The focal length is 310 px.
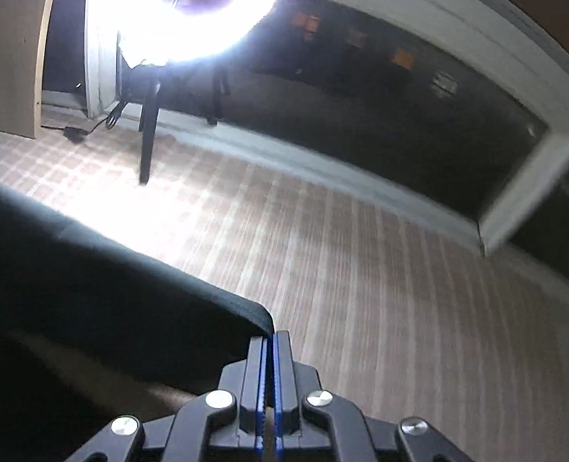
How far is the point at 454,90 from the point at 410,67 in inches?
3.43

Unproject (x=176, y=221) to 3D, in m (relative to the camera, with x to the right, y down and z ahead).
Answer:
(-0.135, -0.013, 0.370)

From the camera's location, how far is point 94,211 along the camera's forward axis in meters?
0.342

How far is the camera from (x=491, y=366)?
0.359 m

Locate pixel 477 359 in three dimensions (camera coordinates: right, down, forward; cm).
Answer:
(29.1, 18.2, 36.1)

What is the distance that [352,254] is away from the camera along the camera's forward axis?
421 mm

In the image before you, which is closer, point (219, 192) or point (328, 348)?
point (328, 348)

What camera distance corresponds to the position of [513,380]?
0.352 meters

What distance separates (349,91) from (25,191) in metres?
0.532

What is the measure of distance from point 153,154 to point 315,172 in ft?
0.896

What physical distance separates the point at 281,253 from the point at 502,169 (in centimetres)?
48.4

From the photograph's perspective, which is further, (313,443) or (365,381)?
(365,381)

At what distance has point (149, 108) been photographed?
1.241ft

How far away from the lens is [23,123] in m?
0.392

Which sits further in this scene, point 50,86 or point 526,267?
point 526,267

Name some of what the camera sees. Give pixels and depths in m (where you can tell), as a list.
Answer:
- white-framed windows (444, 90)
- tripod feet (145, 174): 0.403 m
- wood-plank floor (369, 265): 0.419 m

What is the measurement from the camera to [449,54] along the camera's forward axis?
380mm

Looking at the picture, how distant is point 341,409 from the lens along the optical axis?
68 millimetres
